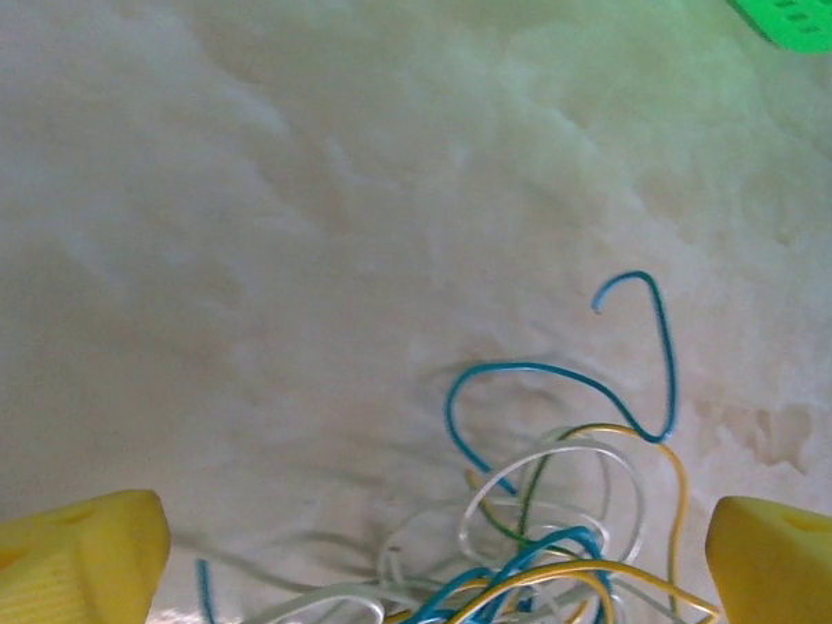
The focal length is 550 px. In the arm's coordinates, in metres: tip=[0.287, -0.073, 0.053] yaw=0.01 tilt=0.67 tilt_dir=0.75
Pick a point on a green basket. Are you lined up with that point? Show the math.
Green basket: at (802, 18)
Where the gripper would land if it went straight down: (349, 463)
Offset right in the image ≈ 0.144 m
Offset up in the image ≈ 0.132 m
Image right, in the arm's axes = (cos(yaw), sin(yaw)) = (cos(0.01), sin(0.01)) = (1.000, 0.010)
Image up, in the arm's axes = (-sin(yaw), cos(yaw)) = (-0.010, 1.000)
Move = offset right * image right + offset up * image up = 0.144 * (1.000, 0.010) + 0.132 * (-0.010, 1.000) = (0.143, 0.133) m
Target = tip + move = (0.287, -0.073) + (0.143, 0.133) = (0.430, 0.060) m
Length of the move = sqrt(0.143^2 + 0.133^2) = 0.195 m
Lined up (within 0.02 m)? 0.195 >= 0.02, so no
